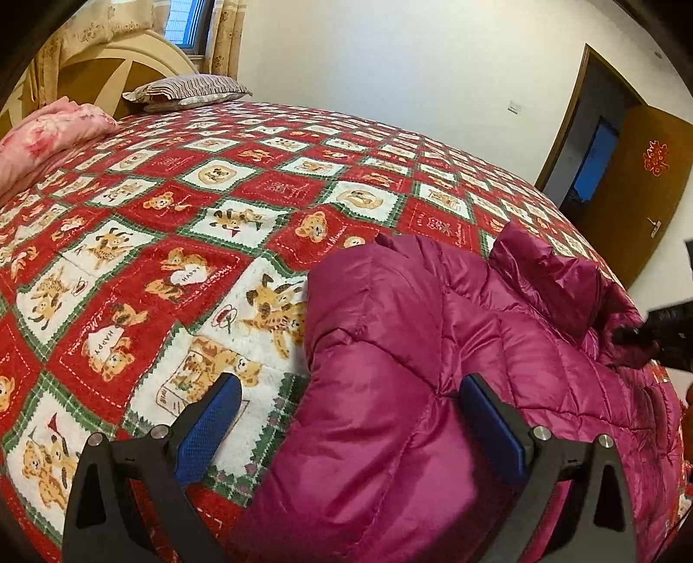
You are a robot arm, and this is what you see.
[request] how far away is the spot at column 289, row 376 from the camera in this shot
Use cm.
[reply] 12.1 cm
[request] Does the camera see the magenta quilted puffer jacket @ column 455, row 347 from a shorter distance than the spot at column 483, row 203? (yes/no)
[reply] yes
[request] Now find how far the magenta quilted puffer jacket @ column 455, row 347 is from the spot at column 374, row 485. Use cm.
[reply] 8.3 cm
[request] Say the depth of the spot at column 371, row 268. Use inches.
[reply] 5.2 in
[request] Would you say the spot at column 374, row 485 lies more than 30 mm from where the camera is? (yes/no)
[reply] yes
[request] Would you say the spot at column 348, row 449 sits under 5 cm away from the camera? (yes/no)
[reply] no
